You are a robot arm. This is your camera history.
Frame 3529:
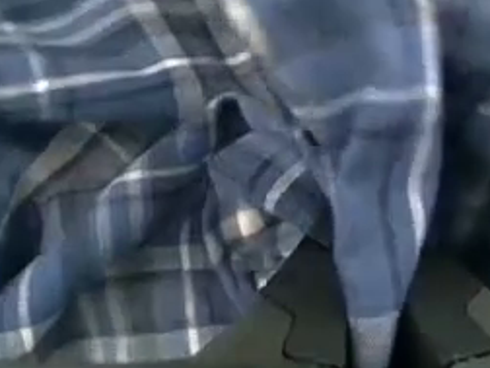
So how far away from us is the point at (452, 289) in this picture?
73mm

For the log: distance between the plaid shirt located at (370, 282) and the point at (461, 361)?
18mm

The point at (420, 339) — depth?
66mm

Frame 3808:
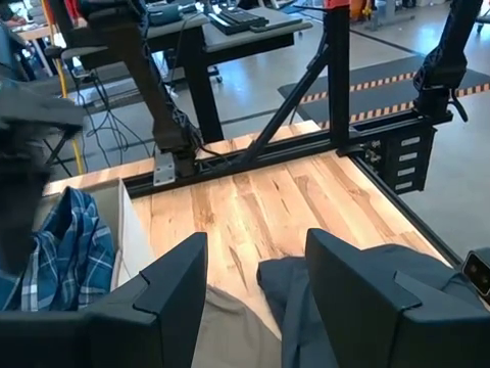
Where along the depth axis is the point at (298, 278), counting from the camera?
474mm

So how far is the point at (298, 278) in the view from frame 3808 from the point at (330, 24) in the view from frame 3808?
471mm

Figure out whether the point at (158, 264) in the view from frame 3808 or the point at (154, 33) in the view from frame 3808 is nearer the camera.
the point at (158, 264) in the view from frame 3808

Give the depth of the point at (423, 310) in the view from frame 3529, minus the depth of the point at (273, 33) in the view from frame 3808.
-1020mm

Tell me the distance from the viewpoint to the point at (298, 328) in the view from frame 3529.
66mm

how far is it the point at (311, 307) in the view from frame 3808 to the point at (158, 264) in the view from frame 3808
404mm

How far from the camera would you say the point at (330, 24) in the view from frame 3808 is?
630mm

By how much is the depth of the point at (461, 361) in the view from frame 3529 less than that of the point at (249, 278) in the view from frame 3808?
462mm

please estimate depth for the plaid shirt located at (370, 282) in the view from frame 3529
75mm

